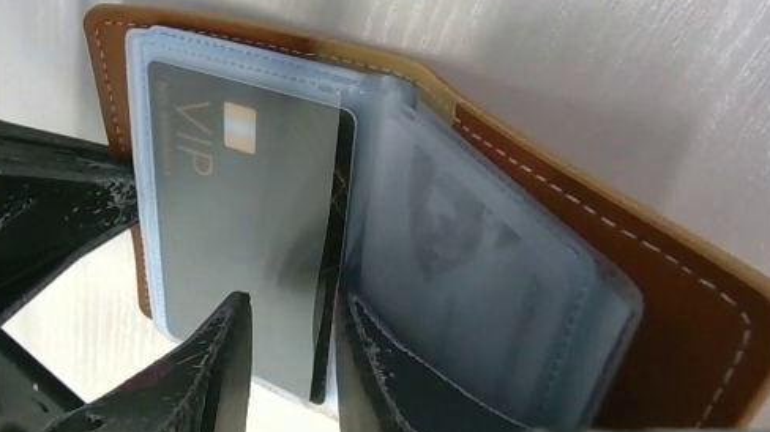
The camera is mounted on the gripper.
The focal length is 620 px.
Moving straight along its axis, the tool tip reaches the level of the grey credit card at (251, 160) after 2.0 centimetres.
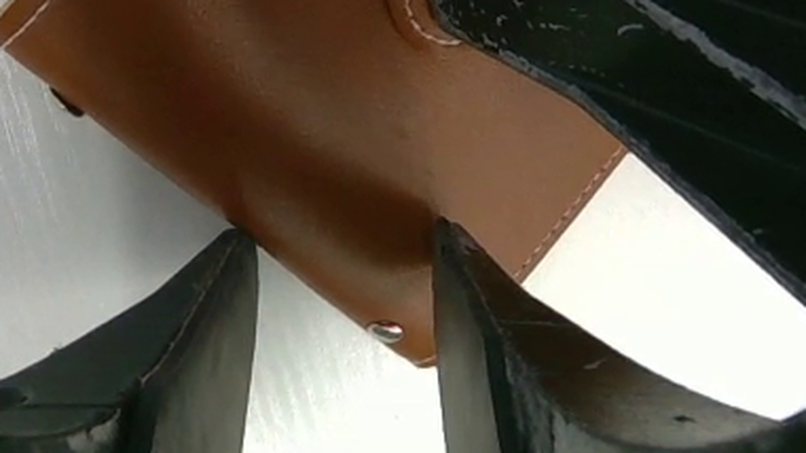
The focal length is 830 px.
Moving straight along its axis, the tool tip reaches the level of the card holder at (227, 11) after 1.8 centimetres.
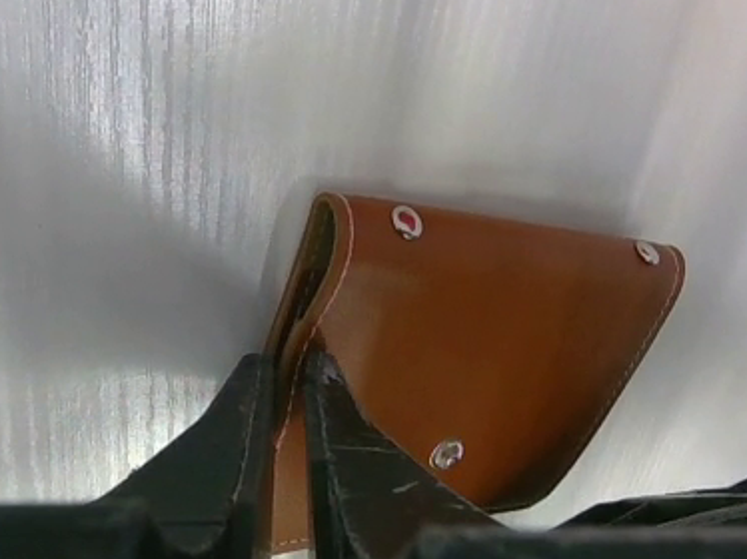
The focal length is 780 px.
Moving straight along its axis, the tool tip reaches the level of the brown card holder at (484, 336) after 1.1 centimetres.
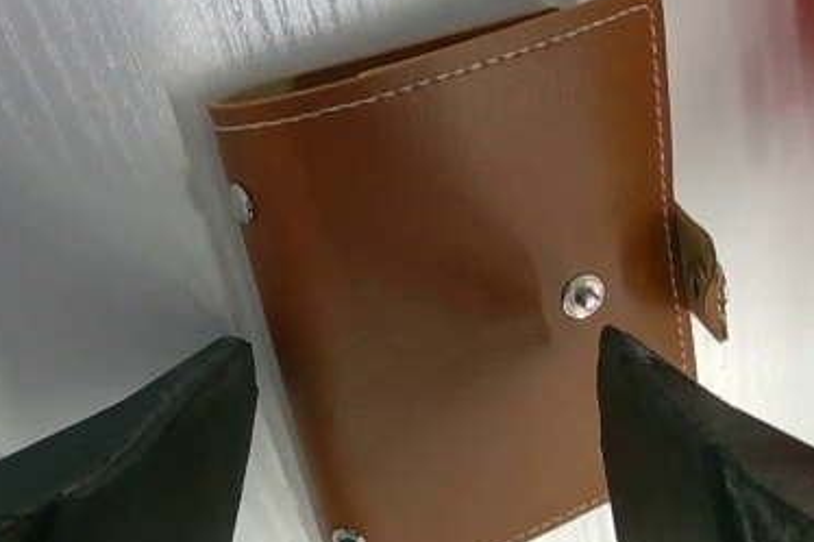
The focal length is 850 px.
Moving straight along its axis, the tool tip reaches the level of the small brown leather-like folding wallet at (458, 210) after 1.6 centimetres.
